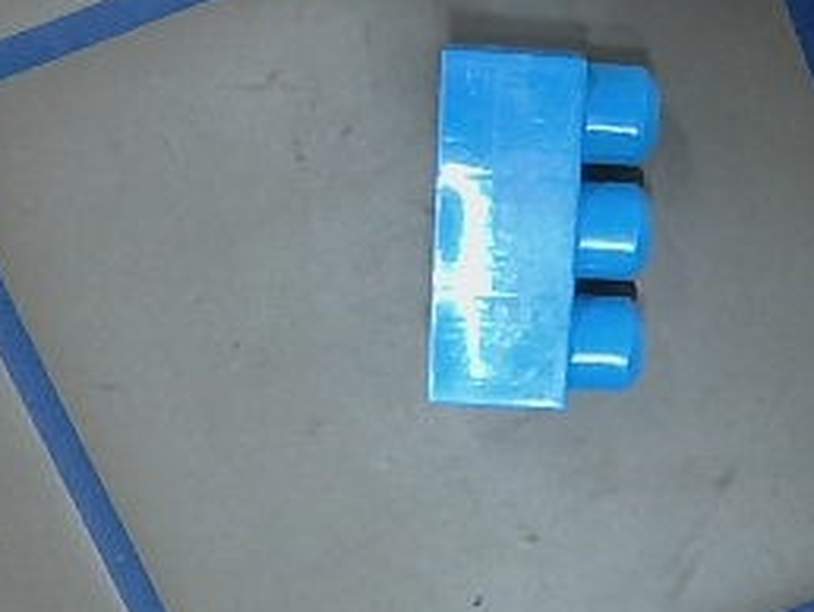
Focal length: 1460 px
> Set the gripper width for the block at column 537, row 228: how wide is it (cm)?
about 5.7cm
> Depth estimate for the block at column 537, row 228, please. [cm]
about 38.2cm
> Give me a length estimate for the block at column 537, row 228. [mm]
about 93mm
